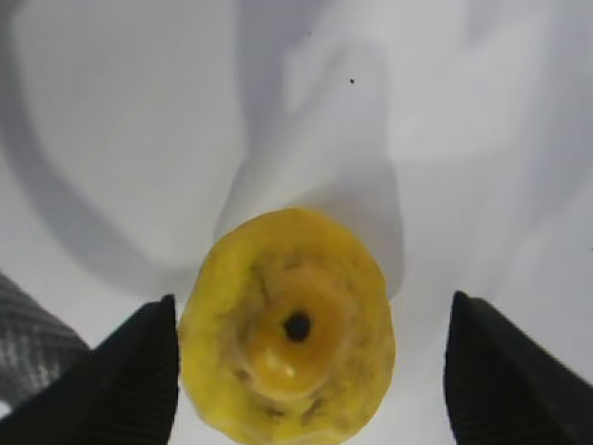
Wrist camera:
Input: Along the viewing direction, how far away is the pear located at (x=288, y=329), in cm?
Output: about 14.5 centimeters
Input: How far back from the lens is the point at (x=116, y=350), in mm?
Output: about 97 millimeters
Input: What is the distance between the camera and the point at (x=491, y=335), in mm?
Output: about 99 millimeters
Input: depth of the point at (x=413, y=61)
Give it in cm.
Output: about 21.5 centimeters
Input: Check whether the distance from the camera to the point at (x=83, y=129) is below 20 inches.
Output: yes
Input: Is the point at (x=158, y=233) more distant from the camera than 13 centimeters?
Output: yes
